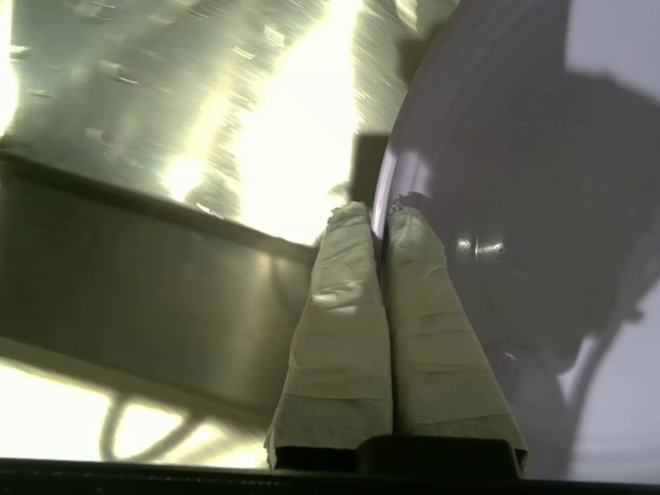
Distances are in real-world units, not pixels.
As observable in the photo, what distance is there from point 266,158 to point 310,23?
99 mm

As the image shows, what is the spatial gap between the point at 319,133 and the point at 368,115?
0.039 metres

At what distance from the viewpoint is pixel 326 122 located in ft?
1.068

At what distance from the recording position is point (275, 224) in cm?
35.4

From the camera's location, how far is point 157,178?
34.7 centimetres

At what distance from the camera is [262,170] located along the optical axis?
1.115ft

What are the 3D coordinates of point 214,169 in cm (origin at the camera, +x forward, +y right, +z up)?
(34.5, -8.9, 6.0)

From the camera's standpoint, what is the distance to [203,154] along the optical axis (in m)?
0.336

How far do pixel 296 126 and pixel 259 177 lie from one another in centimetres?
4.8

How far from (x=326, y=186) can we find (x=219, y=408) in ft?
0.655

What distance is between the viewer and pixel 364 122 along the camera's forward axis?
0.316 metres

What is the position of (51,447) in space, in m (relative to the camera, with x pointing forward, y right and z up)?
(0.170, -0.107, -0.077)

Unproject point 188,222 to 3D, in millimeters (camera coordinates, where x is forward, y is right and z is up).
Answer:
(340, -108, 19)

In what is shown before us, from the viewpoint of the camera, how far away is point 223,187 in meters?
0.351

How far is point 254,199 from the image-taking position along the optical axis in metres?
0.349

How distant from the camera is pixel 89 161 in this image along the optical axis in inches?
13.57
